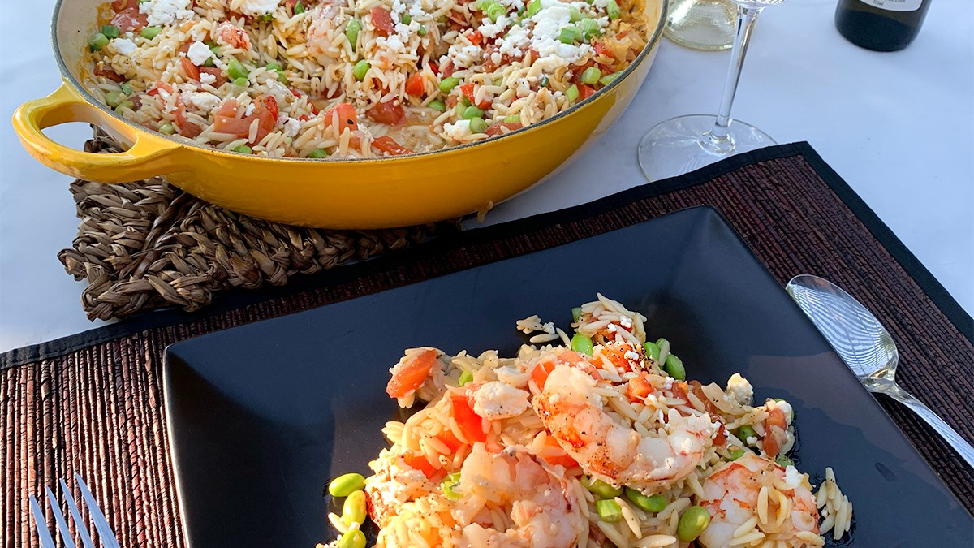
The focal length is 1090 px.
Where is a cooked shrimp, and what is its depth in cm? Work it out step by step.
Pixel: (615, 437)
Edges: (534, 401), (693, 467)
Size in pixels = √((693 - 534)² + (467 - 401)²) = 172 px
Physical size ≈ 6.1 cm
Distance = focal length × physical size / size in pixels = 1090 × 6.1 / 172 = 38.7 cm
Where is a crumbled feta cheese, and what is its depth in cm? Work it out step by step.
Pixel: (498, 401)
Edges: (473, 400), (530, 403)
Size in pixels = √((530 - 473)² + (403 - 400)²) = 57 px
Physical size ≈ 2.1 cm
Distance = focal length × physical size / size in pixels = 1090 × 2.1 / 57 = 40.2 cm
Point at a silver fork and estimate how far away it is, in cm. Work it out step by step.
Pixel: (74, 517)
Edges: (30, 503), (114, 533)
Size in pixels = √((114 - 30)² + (533 - 503)²) = 89 px
Physical size ≈ 3.1 cm
Distance = focal length × physical size / size in pixels = 1090 × 3.1 / 89 = 38.0 cm
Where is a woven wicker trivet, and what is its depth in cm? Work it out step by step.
Pixel: (191, 245)
Edges: (58, 253), (452, 227)
Size in pixels = √((452 - 58)² + (253 - 227)²) = 395 px
Physical size ≈ 18.4 cm
Distance = focal length × physical size / size in pixels = 1090 × 18.4 / 395 = 50.8 cm
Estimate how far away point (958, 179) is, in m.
0.59
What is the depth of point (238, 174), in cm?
45.5
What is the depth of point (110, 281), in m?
0.49
